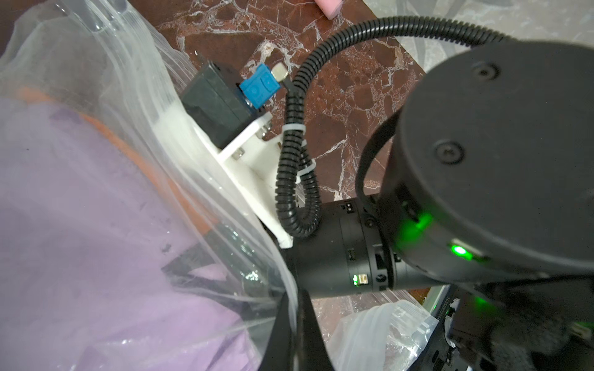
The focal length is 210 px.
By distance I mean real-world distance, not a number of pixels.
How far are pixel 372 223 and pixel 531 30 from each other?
374mm

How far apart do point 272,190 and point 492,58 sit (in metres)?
0.101

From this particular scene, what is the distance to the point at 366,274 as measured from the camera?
111mm

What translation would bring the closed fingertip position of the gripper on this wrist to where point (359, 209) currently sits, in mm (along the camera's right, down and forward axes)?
(38, -37, 27)

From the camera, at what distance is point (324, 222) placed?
120mm

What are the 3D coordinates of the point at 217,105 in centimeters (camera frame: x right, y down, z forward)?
(-3.7, -3.4, 9.6)

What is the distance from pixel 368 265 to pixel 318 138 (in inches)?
7.60

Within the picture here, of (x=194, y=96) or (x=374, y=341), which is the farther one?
(x=374, y=341)

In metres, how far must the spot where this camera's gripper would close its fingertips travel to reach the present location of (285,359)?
0.035

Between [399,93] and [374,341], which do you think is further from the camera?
[399,93]

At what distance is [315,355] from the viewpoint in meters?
0.061

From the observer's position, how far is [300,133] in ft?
0.336

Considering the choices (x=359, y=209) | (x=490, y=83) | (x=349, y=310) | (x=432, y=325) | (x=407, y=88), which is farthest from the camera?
(x=407, y=88)

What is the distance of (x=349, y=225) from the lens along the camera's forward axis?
11.7 centimetres

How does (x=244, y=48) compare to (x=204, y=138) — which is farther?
(x=244, y=48)

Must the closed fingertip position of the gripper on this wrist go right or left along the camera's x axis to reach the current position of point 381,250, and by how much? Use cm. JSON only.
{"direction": "right", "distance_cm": 4.5}

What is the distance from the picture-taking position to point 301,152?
11.3cm

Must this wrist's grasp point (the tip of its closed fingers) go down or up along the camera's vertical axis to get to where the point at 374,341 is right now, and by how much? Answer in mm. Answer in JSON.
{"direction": "down", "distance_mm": 137}

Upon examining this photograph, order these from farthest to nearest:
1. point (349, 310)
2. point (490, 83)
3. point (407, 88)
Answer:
point (407, 88) → point (349, 310) → point (490, 83)

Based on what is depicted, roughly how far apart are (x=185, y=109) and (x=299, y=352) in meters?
0.105

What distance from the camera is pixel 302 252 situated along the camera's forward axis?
11.5 cm

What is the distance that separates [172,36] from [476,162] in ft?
1.022

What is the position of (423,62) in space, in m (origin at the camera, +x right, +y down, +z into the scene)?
(0.236, -0.212, 0.384)

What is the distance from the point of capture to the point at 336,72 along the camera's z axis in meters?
0.296

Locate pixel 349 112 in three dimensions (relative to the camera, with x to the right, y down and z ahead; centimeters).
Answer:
(7.6, -9.5, 29.4)

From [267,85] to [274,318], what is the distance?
0.443 ft

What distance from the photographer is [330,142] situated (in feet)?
0.924
